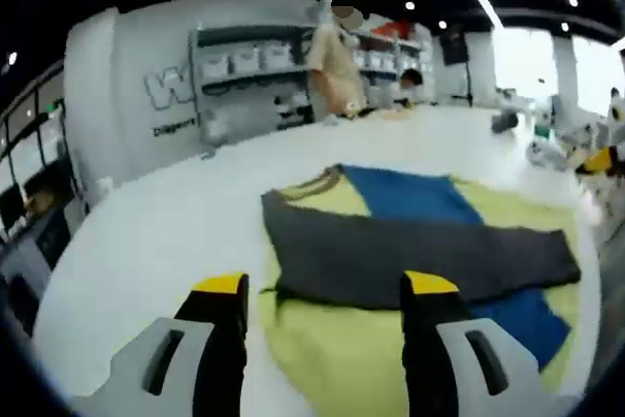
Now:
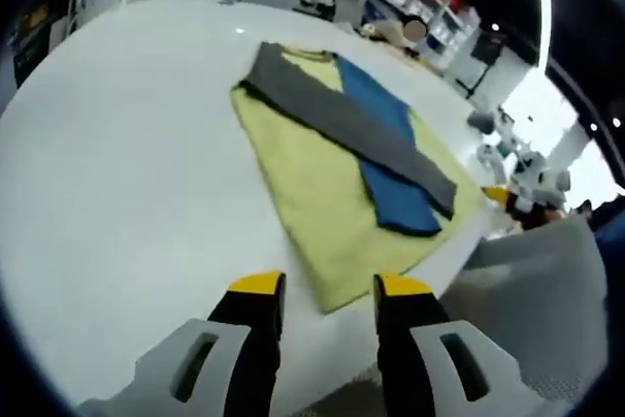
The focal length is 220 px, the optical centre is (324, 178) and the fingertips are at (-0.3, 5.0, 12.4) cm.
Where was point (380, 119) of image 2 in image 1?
[429, 221]
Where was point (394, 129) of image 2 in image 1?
[450, 220]
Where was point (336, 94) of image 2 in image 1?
[368, 222]
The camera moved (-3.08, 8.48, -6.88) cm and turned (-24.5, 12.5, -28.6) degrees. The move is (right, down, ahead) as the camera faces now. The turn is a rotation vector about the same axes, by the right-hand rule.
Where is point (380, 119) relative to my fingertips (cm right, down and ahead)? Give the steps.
In image 1: (429, 221)
Lens distortion: too large to triangulate
Depth ≈ 32.2 cm
Right of the camera ≈ 8.5 cm
Down from the camera ≈ -9.2 cm
From the fingertips = (right, down, depth) - fingertips = (8.5, -9.2, 32.2) - (-0.3, 5.0, 12.4) = (8.8, -14.2, 19.8) cm
If I closed now, would that point be between the fingertips? no
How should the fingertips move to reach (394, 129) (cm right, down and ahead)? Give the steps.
In image 1: (450, 220)
Lens distortion: too large to triangulate
Depth ≈ 31.8 cm
Right of the camera ≈ 10.6 cm
Down from the camera ≈ -7.5 cm
From the fingertips = (right, down, depth) - fingertips = (10.6, -7.5, 31.8) - (-0.3, 5.0, 12.4) = (10.9, -12.5, 19.4) cm
If I closed now, would that point be between the fingertips? no
